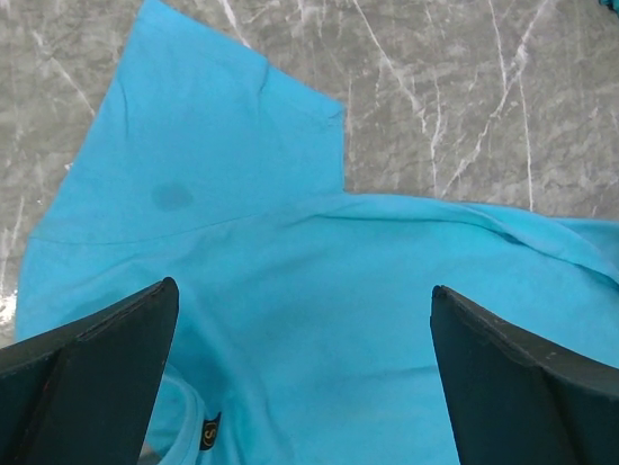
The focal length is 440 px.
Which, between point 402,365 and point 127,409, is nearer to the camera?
point 127,409

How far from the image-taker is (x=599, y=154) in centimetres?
44.2

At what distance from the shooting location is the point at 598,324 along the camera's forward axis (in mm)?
409

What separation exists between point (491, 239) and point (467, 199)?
0.040 metres

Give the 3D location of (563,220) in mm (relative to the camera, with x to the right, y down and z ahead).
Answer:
(244, -12, 414)

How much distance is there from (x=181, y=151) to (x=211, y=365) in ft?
0.488

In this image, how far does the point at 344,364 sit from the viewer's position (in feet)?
1.078

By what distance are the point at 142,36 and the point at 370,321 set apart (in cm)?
26.6

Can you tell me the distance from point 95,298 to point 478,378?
9.93 inches

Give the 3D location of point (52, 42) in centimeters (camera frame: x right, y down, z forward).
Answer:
(-17.1, -12.6, 29.7)

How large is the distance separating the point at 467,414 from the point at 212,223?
9.24 inches

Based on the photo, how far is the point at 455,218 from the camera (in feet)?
1.192

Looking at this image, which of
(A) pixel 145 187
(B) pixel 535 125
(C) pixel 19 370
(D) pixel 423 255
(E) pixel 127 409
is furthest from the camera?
(B) pixel 535 125

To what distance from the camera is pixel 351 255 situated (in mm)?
339

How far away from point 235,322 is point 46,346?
220 millimetres

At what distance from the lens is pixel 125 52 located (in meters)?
0.310

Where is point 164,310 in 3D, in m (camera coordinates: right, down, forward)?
(-0.045, 0.024, 0.139)

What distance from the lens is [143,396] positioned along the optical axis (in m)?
0.123

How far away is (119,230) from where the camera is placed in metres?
0.293

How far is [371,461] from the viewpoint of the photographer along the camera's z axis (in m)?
0.325

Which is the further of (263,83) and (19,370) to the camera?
(263,83)

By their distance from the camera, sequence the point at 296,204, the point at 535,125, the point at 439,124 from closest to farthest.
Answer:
the point at 296,204 → the point at 439,124 → the point at 535,125
